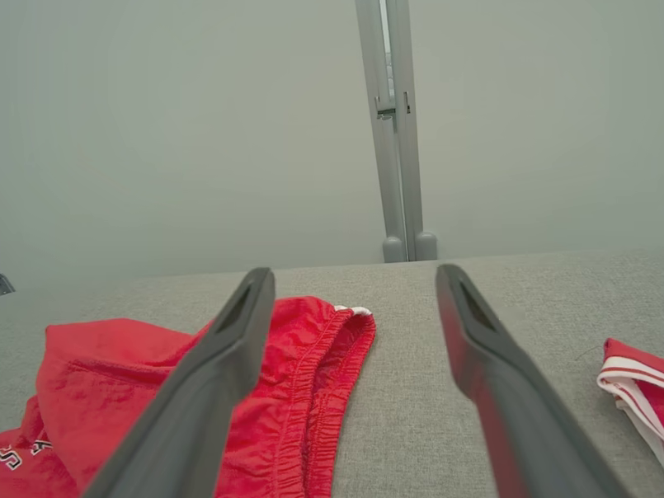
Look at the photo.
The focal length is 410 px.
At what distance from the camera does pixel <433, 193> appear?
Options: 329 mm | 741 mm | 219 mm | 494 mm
741 mm
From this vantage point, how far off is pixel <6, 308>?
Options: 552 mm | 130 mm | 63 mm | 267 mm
552 mm
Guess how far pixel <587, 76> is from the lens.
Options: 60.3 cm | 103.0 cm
60.3 cm
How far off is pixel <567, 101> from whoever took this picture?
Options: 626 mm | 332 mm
626 mm
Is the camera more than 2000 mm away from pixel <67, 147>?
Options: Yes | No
No
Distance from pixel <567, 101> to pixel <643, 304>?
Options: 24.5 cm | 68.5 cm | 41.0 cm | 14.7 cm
41.0 cm
